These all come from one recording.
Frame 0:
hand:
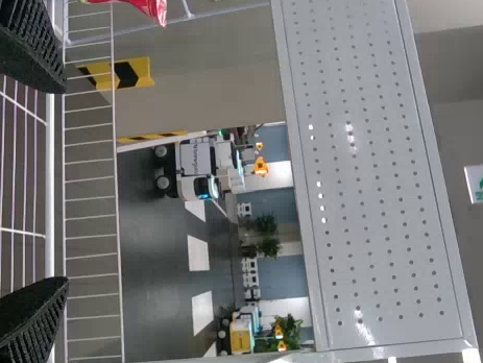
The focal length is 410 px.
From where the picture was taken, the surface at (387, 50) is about 0.59 metres away.
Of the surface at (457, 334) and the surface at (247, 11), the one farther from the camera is the surface at (247, 11).
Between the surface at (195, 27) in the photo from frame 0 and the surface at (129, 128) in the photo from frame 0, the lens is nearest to the surface at (195, 27) in the photo from frame 0.
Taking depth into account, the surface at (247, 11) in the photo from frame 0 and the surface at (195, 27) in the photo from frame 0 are 0.23 metres apart.
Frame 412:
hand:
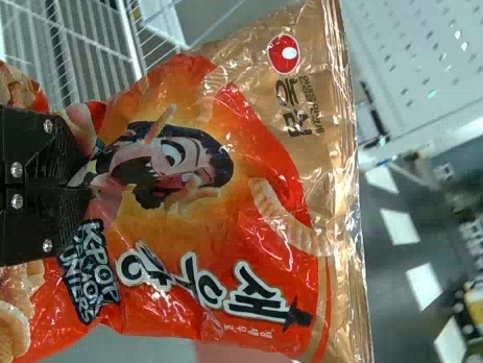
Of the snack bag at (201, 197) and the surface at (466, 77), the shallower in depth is the snack bag at (201, 197).
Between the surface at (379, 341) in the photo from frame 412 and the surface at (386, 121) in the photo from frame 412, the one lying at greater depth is the surface at (379, 341) in the photo from frame 412.
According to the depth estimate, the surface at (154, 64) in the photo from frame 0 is 1.74 metres from the camera.
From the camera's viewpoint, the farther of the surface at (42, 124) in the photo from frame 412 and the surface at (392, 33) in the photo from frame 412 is the surface at (392, 33) in the photo from frame 412.
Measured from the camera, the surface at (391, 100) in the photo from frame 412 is 0.49 metres away.
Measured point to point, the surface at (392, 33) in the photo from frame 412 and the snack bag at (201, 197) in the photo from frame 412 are 0.43 metres apart.
